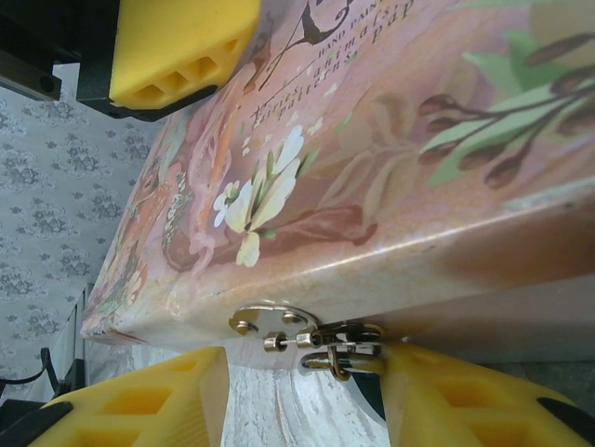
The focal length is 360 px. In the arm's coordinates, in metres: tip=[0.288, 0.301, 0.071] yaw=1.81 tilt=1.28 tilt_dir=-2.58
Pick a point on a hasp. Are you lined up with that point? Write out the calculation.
Hasp: at (265, 321)
Where the gripper would land if it went straight down: (302, 361)
Gap right in the picture ≈ 0.013 m (measured in the arm's xy plane; from this camera angle, the point appears left of the landing spot)
Gap up in the picture ≈ -0.001 m
Picture right, in the arm's axes = (cos(yaw), sin(yaw)) = (cos(1.81), sin(1.81)) = (-0.237, 0.972)
Picture up, in the arm's axes = (-sin(yaw), cos(yaw)) = (-0.972, -0.237)
Move = gap right · picture right + gap up · picture up = 0.013 · (-0.237, 0.972) + (-0.001) · (-0.972, -0.237) = (-0.002, 0.013) m
Goal = tip + move = (0.288, 0.301) + (-0.002, 0.013) = (0.286, 0.314) m
Distance to move = √((-0.002)² + 0.013²) = 0.013 m
Lined up (within 0.02 m)? 0.013 < 0.02, so yes
